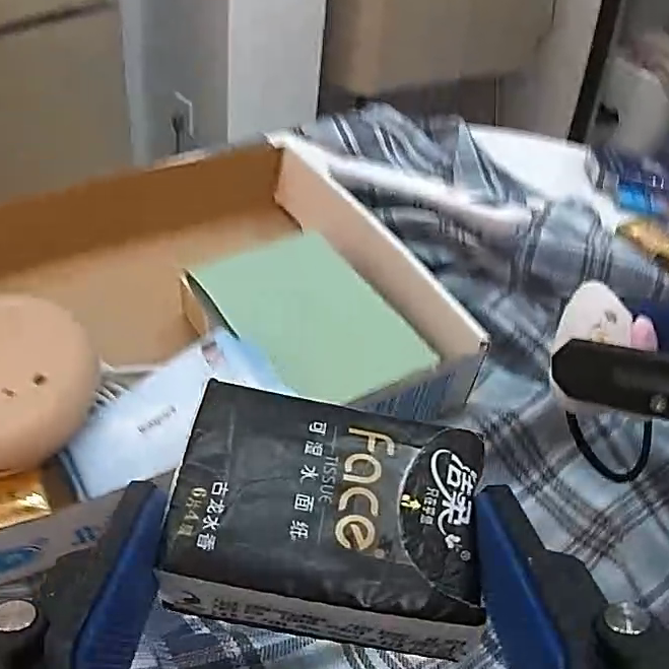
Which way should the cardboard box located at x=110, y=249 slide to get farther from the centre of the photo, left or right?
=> left
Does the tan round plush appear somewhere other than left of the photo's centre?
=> no
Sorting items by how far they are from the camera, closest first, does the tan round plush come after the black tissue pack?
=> yes
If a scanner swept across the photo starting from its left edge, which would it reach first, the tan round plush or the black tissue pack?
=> the tan round plush
